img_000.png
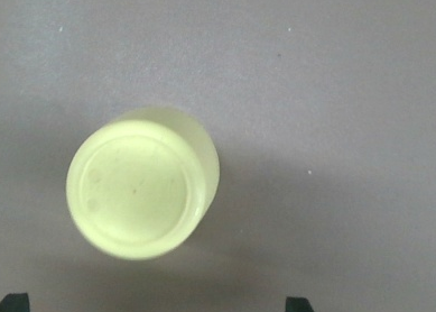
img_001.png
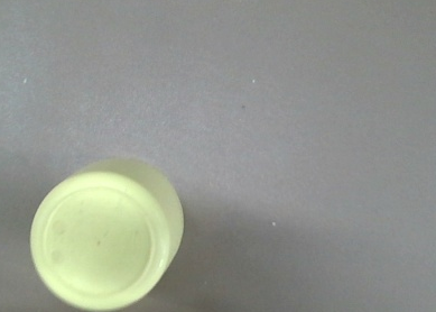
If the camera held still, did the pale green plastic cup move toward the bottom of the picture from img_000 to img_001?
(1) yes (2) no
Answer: 1
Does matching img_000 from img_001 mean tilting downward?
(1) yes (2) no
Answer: 1
